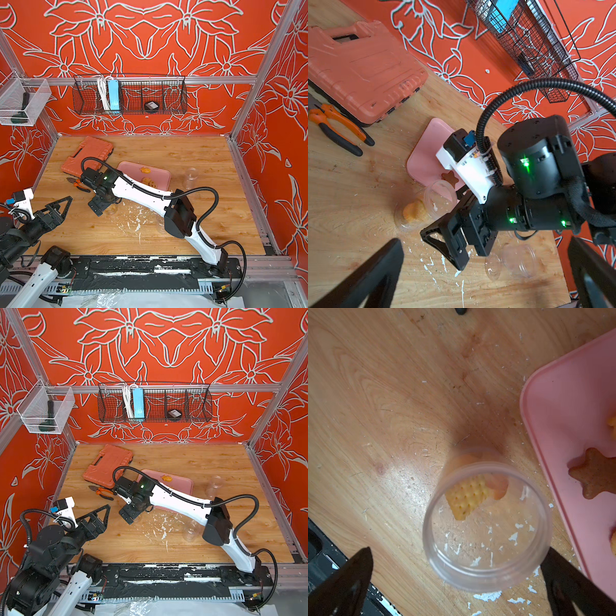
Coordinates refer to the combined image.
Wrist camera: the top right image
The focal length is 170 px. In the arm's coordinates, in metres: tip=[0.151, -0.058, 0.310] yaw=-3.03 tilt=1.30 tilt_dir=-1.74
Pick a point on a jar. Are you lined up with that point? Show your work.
Jar: at (427, 205)
Where the gripper would land, going straight down: (341, 285)
Gap right in the image: about 0.054 m
Gap up in the image: about 0.099 m
Image right, in the arm's axes = (cos(yaw), sin(yaw)) = (cos(-3.03), sin(-3.03)) = (-0.994, -0.111)
Image up, in the arm's axes = (-sin(yaw), cos(yaw)) = (0.111, -0.994)
Move = gap right * image right + gap up * image up = 0.054 * (-0.994, -0.111) + 0.099 * (0.111, -0.994) = (-0.043, -0.104) m
Target = tip + move = (0.151, -0.058) + (-0.043, -0.104) = (0.108, -0.162) m
Distance to move = sqrt((-0.043)^2 + (-0.104)^2) = 0.113 m
Lined up (within 0.02 m)? 0.113 >= 0.02, so no
